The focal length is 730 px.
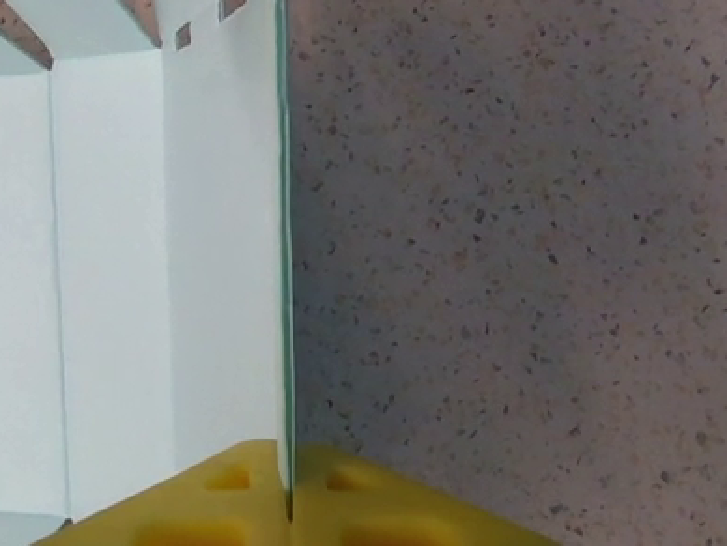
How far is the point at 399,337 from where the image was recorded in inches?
9.90

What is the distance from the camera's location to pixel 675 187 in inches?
10.32

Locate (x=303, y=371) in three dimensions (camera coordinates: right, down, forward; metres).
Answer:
(-0.021, 0.033, 0.248)

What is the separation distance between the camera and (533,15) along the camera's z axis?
0.263 metres

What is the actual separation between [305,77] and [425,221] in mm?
66

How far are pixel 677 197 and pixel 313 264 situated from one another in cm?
12.7

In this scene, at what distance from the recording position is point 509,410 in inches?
9.93

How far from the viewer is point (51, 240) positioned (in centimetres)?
21.9

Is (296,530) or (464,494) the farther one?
(464,494)

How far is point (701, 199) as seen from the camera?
0.861 ft

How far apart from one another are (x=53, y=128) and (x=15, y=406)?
8.9cm

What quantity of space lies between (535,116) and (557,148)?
1.4 cm

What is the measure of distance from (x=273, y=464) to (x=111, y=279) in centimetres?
15.3

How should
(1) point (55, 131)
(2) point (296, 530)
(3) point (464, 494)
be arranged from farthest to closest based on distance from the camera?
(3) point (464, 494) → (1) point (55, 131) → (2) point (296, 530)

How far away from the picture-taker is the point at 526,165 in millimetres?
259

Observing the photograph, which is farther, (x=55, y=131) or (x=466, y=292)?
(x=466, y=292)

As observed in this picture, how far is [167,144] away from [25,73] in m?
0.052

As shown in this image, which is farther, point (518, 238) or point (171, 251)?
point (518, 238)

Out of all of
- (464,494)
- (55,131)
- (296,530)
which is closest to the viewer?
(296,530)

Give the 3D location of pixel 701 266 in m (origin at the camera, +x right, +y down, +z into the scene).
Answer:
(0.113, -0.003, 0.261)

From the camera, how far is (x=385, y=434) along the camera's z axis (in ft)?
0.816

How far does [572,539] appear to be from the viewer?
0.822 feet

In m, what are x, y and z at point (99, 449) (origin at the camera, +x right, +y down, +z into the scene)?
(-0.083, 0.056, 0.227)
